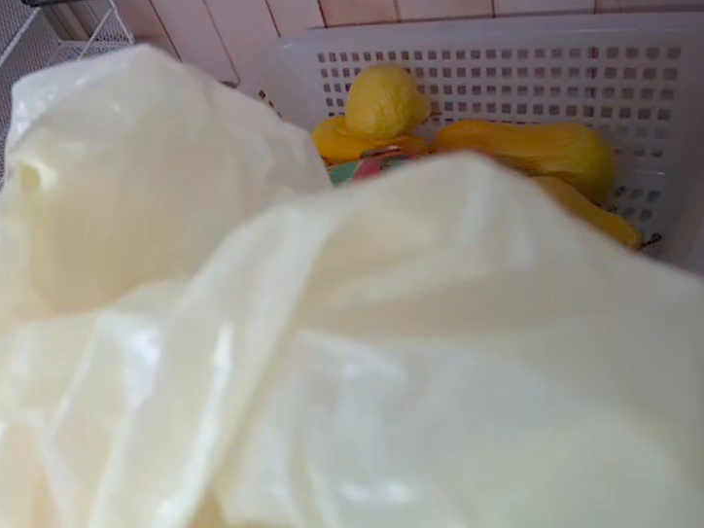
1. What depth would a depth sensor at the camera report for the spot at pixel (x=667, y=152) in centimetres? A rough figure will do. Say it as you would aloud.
Fifty-six centimetres.
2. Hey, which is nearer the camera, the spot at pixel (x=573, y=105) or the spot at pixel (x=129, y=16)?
The spot at pixel (x=573, y=105).
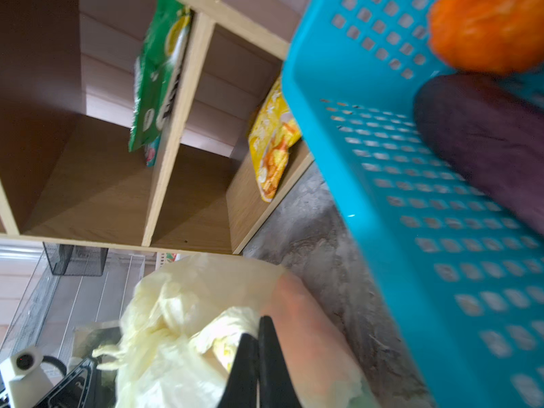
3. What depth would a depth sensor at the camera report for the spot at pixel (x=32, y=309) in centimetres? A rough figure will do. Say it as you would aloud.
Sixty-one centimetres.
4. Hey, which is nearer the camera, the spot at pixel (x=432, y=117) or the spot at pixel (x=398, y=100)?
The spot at pixel (x=432, y=117).
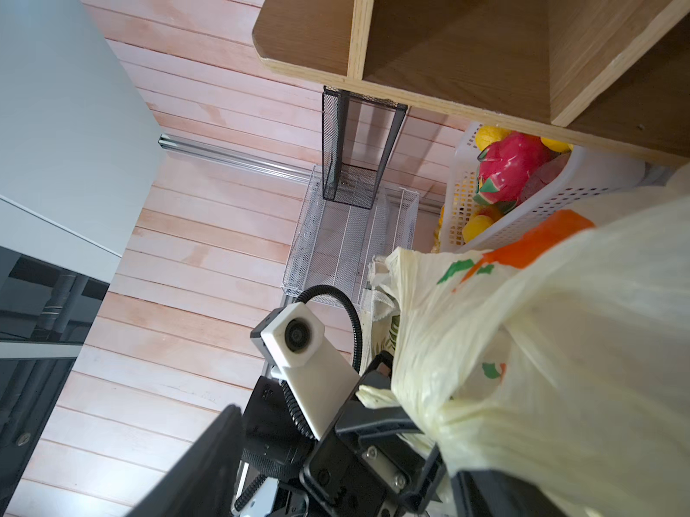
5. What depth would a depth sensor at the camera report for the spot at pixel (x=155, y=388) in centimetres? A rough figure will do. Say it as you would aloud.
Seventy-four centimetres.
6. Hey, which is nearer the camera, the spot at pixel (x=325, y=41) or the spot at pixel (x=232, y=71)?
The spot at pixel (x=325, y=41).
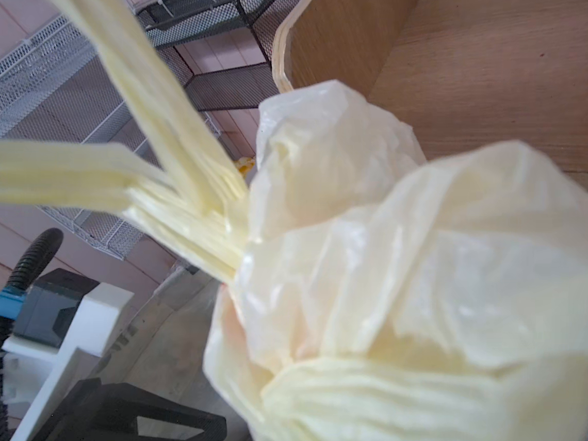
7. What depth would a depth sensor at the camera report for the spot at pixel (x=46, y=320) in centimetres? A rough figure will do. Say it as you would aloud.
Nineteen centimetres.
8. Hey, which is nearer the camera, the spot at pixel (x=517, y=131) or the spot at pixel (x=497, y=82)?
The spot at pixel (x=517, y=131).
